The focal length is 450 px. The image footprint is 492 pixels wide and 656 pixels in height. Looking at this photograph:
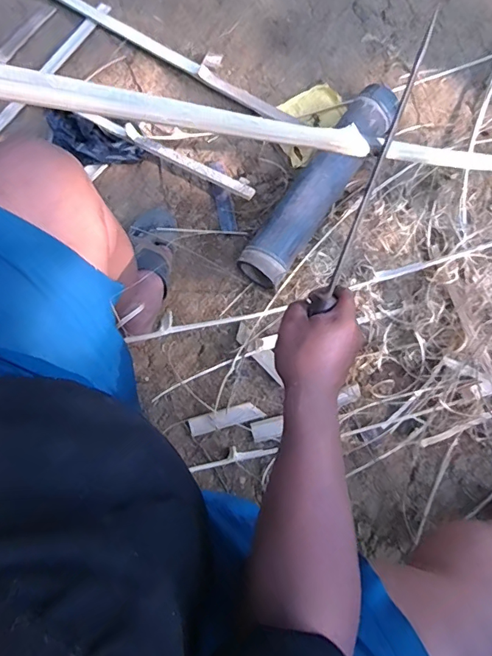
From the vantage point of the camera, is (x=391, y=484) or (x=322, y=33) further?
(x=322, y=33)

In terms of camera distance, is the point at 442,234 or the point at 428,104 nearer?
the point at 442,234

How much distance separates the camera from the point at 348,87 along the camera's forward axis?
1.032m

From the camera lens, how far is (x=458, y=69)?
3.421 ft

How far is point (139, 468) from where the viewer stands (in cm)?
34.6

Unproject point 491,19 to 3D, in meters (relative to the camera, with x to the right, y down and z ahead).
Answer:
(0.585, -0.735, 1.075)

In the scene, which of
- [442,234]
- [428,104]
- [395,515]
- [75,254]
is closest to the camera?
[75,254]

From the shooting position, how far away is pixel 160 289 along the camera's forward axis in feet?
2.846

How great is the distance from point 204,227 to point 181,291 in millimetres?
145

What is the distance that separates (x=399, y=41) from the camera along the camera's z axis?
105.3cm

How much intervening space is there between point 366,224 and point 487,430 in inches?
18.06

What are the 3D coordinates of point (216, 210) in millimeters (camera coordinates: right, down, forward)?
(-63, -252, 966)

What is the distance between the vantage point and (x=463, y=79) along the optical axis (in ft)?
3.400

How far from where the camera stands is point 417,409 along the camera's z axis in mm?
830

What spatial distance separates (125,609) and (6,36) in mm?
1305

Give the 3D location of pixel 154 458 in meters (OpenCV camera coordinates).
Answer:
(-0.076, 0.108, 0.373)

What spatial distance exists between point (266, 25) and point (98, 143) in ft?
1.694

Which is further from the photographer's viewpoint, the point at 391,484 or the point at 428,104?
the point at 428,104

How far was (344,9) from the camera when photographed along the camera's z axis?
1.093m

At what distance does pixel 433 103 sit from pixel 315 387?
0.898 metres

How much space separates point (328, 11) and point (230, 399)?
966mm

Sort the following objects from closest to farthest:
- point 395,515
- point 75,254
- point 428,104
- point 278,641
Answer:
point 278,641
point 75,254
point 395,515
point 428,104

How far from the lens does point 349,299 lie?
18.07 inches
